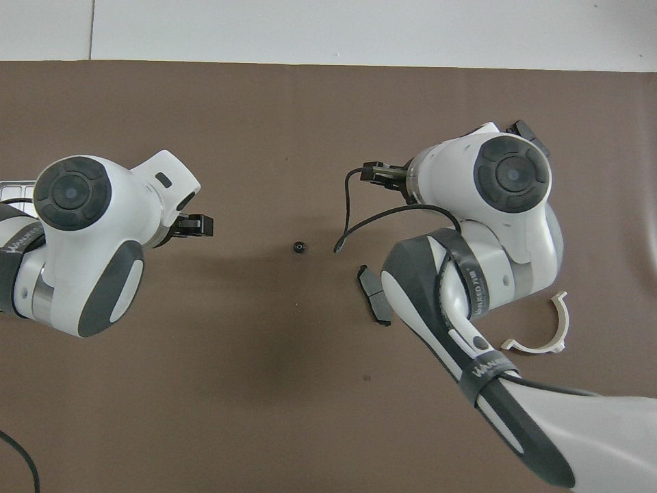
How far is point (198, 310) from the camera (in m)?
0.860
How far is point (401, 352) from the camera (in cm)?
85.6
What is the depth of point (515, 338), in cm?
85.0
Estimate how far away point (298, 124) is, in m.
0.919
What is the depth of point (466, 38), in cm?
94.8
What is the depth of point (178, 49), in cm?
93.4
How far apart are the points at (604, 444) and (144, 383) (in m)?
0.708
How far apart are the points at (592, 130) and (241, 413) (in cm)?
86.6
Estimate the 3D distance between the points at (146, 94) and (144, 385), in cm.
55.5
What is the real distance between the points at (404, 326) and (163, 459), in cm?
48.9
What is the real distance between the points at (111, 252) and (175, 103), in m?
0.571
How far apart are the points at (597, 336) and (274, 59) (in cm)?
80.6
